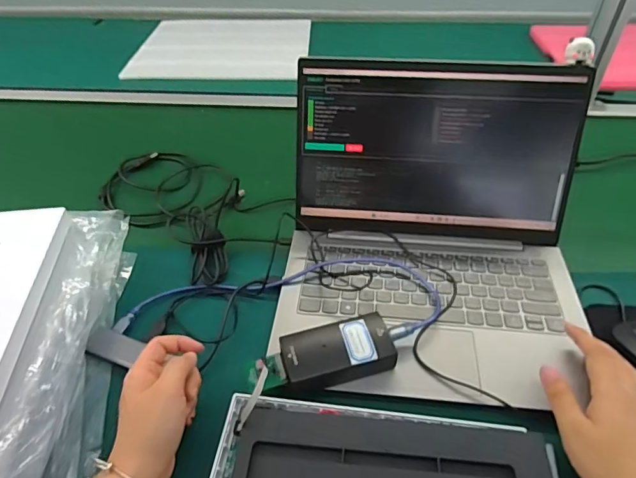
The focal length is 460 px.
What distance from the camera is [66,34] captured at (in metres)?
1.552

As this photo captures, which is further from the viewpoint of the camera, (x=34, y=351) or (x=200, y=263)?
(x=200, y=263)

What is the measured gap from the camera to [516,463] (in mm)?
364

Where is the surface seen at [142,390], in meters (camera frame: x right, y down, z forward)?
(-0.143, 0.122, 0.374)

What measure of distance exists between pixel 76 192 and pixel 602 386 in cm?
118.1

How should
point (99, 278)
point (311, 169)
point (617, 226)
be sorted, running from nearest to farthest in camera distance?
point (99, 278) < point (311, 169) < point (617, 226)

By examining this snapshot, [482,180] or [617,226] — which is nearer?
[482,180]

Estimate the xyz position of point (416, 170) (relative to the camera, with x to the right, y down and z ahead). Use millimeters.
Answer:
(119, -83, 558)

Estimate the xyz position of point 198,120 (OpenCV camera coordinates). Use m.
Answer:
(-0.306, -0.304, 1.184)

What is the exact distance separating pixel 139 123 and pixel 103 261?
74.7cm

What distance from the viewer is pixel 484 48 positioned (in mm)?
1143

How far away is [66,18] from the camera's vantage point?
5.052 feet

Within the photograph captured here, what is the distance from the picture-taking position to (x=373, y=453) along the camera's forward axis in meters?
0.375

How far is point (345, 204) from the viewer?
578 mm

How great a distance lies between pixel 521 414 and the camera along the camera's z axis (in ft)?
1.325

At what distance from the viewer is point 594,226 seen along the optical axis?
0.774 metres

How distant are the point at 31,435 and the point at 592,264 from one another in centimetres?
81.1

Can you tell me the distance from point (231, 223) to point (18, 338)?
0.305 m

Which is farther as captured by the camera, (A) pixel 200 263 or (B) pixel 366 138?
(B) pixel 366 138

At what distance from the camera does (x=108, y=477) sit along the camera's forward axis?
13.35 inches

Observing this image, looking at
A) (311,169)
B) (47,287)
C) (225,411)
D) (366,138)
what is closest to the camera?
(225,411)

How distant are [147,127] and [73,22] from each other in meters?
0.702

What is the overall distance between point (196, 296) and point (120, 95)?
0.780 meters
